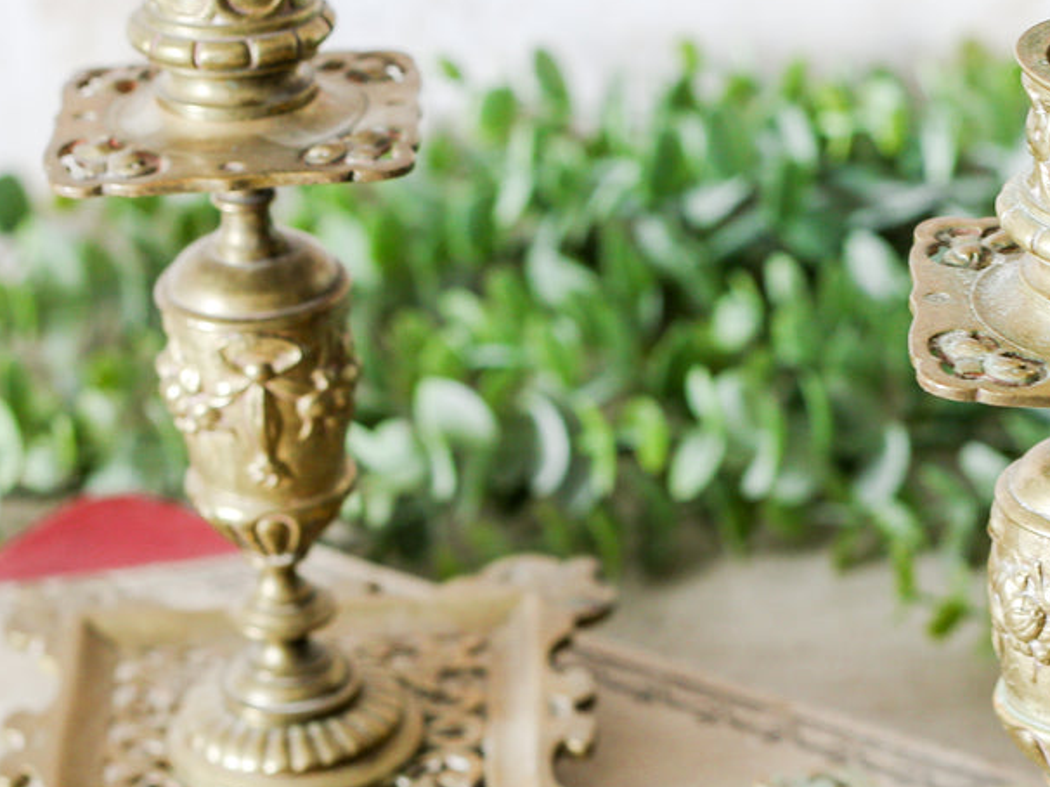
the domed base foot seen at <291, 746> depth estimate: 0.608 m
